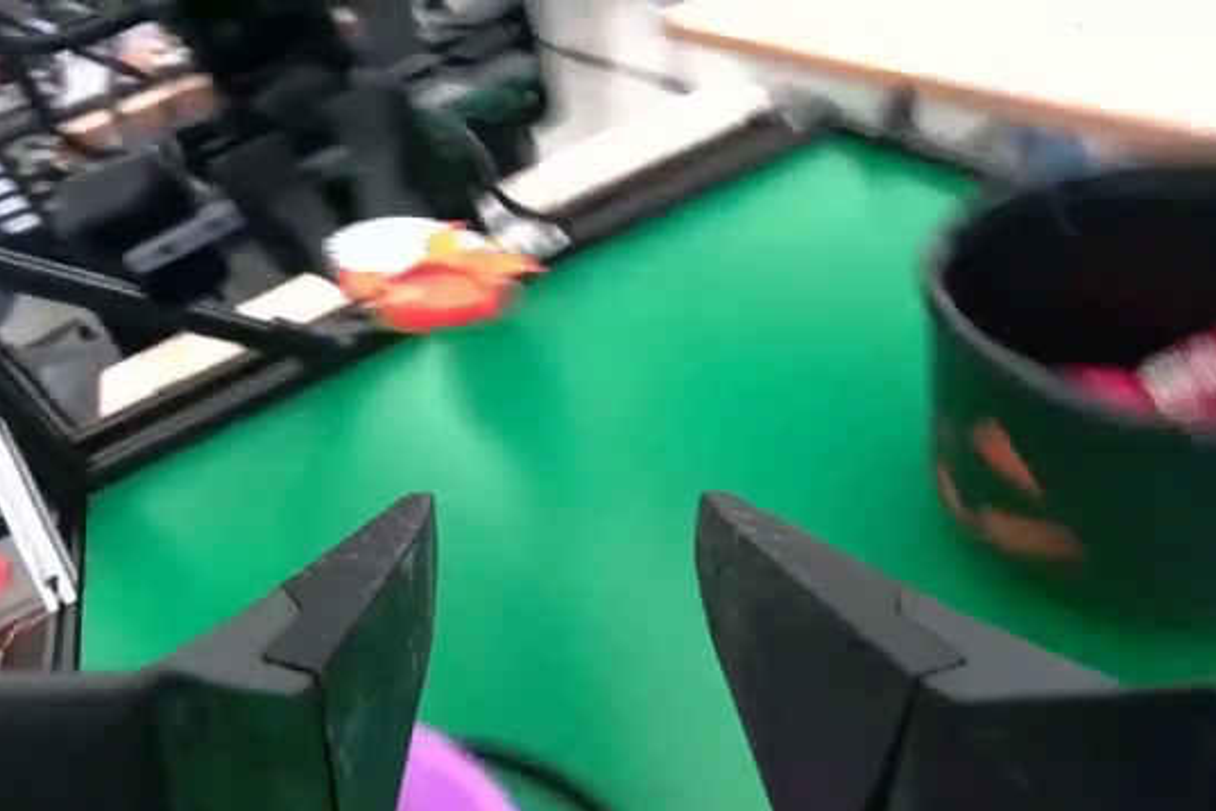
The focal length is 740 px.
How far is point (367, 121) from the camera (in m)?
0.248
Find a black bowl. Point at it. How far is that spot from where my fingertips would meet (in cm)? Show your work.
Where the fingertips would meet: pixel (571, 528), depth ≈ 10.9 cm
Black bowl: pixel (1079, 272), depth ≈ 34.3 cm
Forward = object depth − fingertip depth = 34.3 − 10.9 = 23.4 cm
Right of the fingertips ≈ 26.2 cm
Down from the fingertips ≈ -8.0 cm
Distance = √(forward² + right² + down²) = √(23.4² + 26.2² + (-8.0)²) = 36.0 cm
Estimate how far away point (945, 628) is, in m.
0.065
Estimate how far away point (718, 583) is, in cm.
9.7
